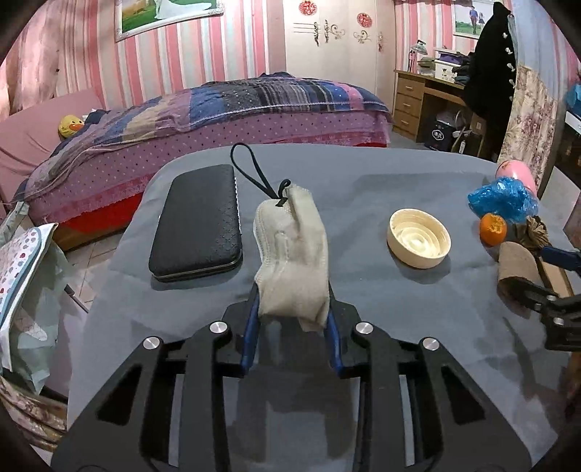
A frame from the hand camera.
Roughly where is the soiled beige face mask relative to the camera, in metres? Use x right, y down, z forward for the axes and give x, y, z. Answer: (0.000, 0.021, 0.096)
